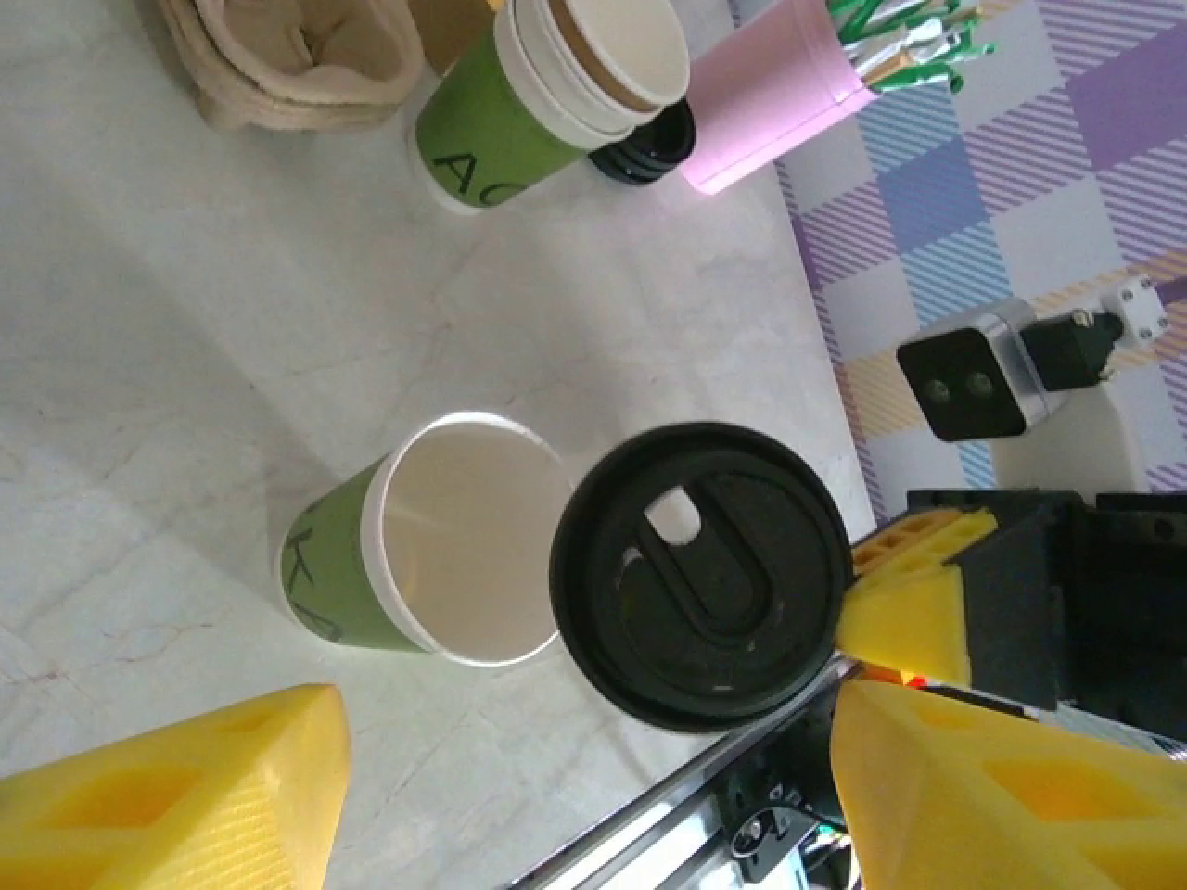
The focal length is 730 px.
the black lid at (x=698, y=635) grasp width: 80 mm
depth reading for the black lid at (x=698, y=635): 195 mm
